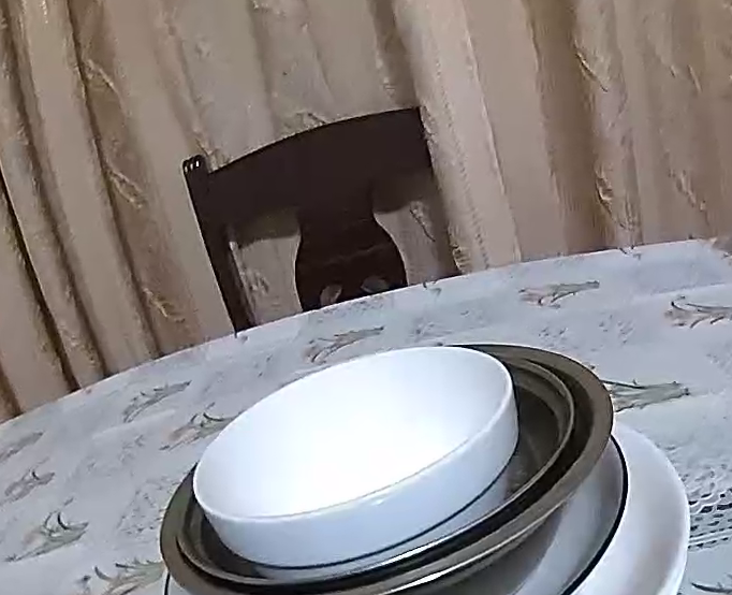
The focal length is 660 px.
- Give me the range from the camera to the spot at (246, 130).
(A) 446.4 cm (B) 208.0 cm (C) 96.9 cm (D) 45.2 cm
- C
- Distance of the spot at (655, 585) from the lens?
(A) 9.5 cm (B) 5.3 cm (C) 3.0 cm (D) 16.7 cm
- D
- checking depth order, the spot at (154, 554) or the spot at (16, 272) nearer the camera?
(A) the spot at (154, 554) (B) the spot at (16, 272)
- A
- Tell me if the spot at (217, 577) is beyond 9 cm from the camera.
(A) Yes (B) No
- A
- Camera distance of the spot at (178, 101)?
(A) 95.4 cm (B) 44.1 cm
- A
